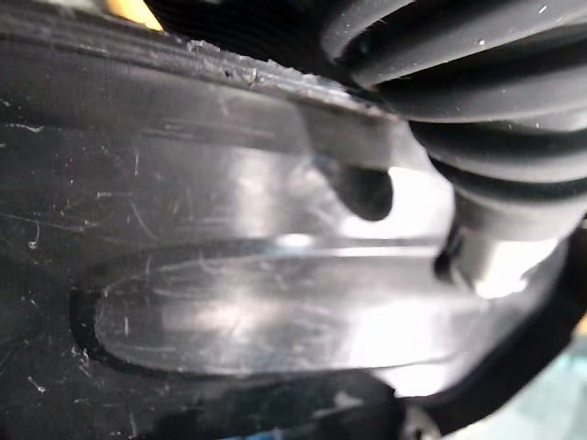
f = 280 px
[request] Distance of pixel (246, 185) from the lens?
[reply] approximately 10.7 cm
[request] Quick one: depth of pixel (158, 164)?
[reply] approximately 9.6 cm
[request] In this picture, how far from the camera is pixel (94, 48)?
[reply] approximately 7.5 cm
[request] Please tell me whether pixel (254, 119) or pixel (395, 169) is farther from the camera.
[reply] pixel (395, 169)
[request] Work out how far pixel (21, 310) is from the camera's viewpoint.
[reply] approximately 9.7 cm
